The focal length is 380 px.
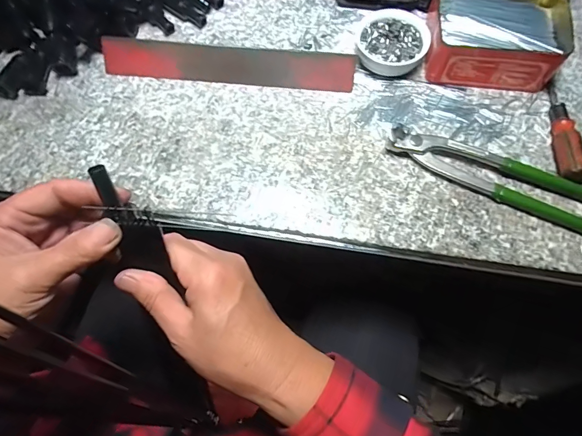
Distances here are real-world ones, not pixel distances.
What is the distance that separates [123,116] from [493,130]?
0.366 metres

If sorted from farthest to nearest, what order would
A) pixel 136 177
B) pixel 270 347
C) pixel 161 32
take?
pixel 161 32
pixel 136 177
pixel 270 347

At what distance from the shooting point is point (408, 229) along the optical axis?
1.088 ft

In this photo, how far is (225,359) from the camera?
22.2 centimetres

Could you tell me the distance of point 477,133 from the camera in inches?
14.38

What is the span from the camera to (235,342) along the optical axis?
0.221 metres

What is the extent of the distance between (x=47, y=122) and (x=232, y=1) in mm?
241

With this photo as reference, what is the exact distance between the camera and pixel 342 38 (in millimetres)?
415

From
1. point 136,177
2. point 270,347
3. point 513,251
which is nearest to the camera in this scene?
point 270,347

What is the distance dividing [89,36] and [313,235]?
0.321 m

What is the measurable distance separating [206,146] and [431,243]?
227 millimetres

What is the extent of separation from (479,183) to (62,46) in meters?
0.433

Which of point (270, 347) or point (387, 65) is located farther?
point (387, 65)

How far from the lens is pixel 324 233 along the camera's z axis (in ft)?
1.091

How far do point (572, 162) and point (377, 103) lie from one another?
178 mm

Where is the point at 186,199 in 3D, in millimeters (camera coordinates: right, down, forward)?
(-96, -17, 348)

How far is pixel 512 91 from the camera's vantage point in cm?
38.2

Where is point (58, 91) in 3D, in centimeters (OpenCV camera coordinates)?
(-24.2, -13.2, 39.6)

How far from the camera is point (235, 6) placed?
17.21 inches

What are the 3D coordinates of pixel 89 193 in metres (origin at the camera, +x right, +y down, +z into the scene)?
(-0.125, -0.015, 0.236)

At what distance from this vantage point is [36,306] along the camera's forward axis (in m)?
0.208

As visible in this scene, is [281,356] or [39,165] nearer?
[281,356]

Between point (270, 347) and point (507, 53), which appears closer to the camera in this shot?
point (270, 347)
